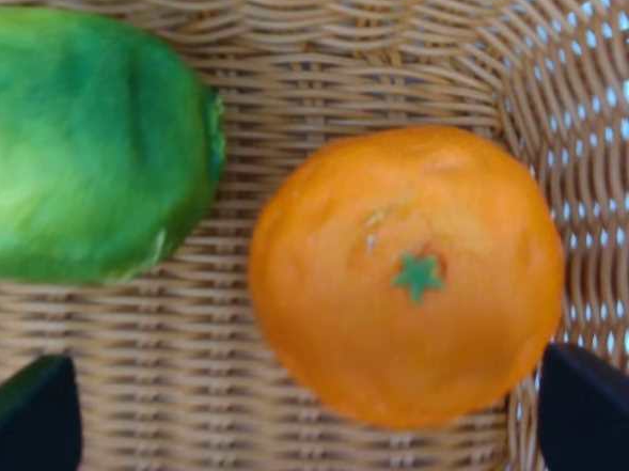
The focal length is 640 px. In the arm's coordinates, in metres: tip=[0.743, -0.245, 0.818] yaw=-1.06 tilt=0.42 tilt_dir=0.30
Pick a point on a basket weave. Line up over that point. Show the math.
Basket weave: at (297, 55)
Where the gripper would land: (293, 351)
Offset right in the image ≈ 0.007 m
Offset up in the image ≈ 0.081 m
Image right, in the arm's axes = (cos(yaw), sin(yaw)) = (cos(-1.06), sin(-1.06)) = (0.489, -0.872)
Image up, in the arm's axes = (-sin(yaw), cos(yaw)) = (0.872, 0.489)
Move = offset right * image right + offset up * image up = 0.007 * (0.489, -0.872) + 0.081 * (0.872, 0.489) = (0.074, 0.034) m
Target = tip + move = (0.743, -0.245) + (0.074, 0.034) = (0.817, -0.211) m
Distance to move = sqrt(0.074^2 + 0.034^2) = 0.081 m
Lined up already (within 0.02 m)? 0.081 >= 0.02, so no
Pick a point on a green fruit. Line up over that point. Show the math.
Green fruit: at (73, 145)
Where the gripper would land: (293, 351)
Offset right in the image ≈ -0.048 m
Offset up in the image ≈ 0.046 m
Image right, in the arm's axes = (cos(yaw), sin(yaw)) = (cos(-1.06), sin(-1.06)) = (0.489, -0.872)
Image up, in the arm's axes = (-sin(yaw), cos(yaw)) = (0.872, 0.489)
Move = offset right * image right + offset up * image up = -0.048 * (0.489, -0.872) + 0.046 * (0.872, 0.489) = (0.017, 0.064) m
Target = tip + move = (0.743, -0.245) + (0.017, 0.064) = (0.760, -0.181) m
Distance to move = sqrt(0.017^2 + 0.064^2) = 0.066 m
Lined up already (within 0.02 m)? 0.066 >= 0.02, so no
